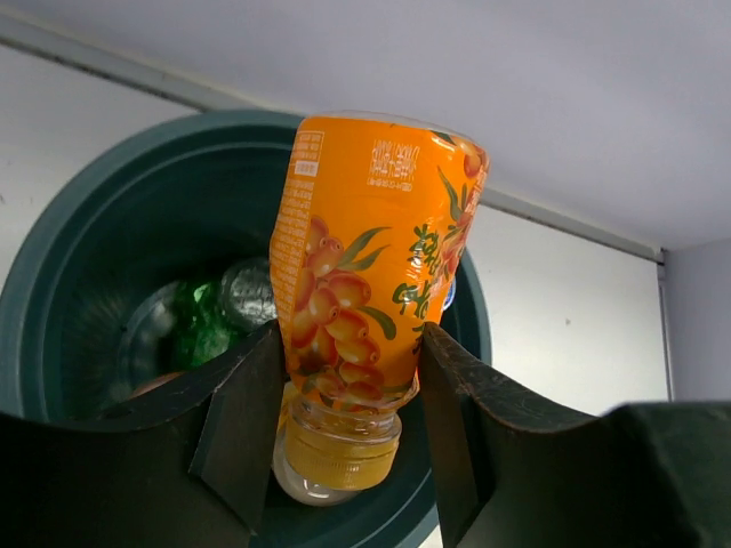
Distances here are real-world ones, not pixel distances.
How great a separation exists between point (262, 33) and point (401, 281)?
37.5 centimetres

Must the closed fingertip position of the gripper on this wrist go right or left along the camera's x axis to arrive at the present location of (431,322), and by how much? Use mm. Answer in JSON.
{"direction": "right", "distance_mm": 24}

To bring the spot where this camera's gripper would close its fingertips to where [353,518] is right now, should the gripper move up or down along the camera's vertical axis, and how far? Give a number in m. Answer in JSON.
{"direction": "down", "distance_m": 0.111}

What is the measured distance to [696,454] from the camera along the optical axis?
1.22 inches

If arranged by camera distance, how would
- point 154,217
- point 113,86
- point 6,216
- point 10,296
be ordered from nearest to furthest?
point 10,296
point 154,217
point 6,216
point 113,86

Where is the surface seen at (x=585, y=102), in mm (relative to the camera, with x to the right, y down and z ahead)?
(223, -183, 456)

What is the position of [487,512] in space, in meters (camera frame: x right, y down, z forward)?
(0.018, 0.035, 0.067)

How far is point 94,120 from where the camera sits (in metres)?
0.412

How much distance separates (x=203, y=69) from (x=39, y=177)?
7.32 inches

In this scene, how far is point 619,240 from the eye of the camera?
0.766 meters

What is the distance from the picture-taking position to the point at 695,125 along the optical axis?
1.563 feet

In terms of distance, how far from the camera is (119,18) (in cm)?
39.6

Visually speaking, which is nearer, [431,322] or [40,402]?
[431,322]

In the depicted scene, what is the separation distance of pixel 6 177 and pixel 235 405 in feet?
1.340

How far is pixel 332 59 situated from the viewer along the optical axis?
0.427 metres

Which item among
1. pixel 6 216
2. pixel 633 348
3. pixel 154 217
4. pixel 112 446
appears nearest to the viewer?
pixel 112 446

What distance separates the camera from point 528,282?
0.636 m

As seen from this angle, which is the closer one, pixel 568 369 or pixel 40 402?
pixel 40 402

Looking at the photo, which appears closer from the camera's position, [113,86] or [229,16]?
[229,16]

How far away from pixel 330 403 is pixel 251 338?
0.031 m

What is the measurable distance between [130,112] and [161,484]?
46.1cm

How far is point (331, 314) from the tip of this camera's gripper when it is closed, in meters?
0.029

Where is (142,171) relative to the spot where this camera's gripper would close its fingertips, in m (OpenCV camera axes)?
(-0.093, -0.064, 0.044)

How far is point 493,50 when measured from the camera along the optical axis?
0.399m

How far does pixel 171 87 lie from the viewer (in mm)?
453

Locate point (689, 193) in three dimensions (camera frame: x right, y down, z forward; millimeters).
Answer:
(447, -121, 616)

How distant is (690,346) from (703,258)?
15.7 cm
